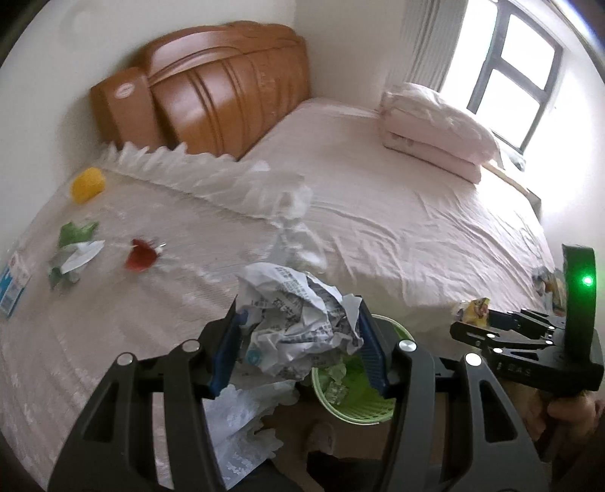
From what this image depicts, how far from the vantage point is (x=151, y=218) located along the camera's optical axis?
0.28 metres

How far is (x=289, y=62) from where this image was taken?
1030 millimetres

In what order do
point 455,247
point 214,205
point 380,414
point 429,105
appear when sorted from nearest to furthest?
point 214,205
point 380,414
point 455,247
point 429,105

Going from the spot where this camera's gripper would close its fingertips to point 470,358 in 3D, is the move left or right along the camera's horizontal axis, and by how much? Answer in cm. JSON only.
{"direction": "right", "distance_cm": 6.4}

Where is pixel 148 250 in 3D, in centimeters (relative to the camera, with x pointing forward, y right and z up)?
(22.2, -16.8, -0.4)

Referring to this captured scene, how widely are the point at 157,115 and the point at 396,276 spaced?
31.80 inches

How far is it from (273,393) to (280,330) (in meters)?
0.47

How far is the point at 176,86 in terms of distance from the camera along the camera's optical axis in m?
0.48

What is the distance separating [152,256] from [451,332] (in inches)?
12.83

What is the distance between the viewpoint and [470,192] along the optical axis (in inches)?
38.50

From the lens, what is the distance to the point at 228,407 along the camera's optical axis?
0.27 metres

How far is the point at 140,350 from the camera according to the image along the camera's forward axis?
18.1 cm

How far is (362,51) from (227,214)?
164.7 centimetres

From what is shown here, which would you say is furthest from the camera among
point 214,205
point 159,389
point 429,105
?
point 429,105

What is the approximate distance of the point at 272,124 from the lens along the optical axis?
1075mm

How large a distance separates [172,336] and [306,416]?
2.736 feet

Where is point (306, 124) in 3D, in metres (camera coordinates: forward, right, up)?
(1.143, 0.042, 0.661)

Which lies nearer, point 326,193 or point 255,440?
point 255,440

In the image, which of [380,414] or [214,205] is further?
[380,414]

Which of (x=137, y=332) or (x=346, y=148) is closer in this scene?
(x=137, y=332)

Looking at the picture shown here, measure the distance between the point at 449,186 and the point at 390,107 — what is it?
493mm

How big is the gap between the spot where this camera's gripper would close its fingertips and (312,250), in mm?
233

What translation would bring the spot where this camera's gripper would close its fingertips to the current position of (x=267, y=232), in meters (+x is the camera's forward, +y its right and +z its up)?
(0.150, -0.038, 0.052)

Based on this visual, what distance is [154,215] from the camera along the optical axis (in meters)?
0.29

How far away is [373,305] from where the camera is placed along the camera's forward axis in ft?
1.99

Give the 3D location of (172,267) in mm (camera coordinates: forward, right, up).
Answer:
(241, -146, -24)

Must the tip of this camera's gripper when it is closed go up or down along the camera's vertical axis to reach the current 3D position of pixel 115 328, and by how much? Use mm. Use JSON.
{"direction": "down", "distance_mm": 57}
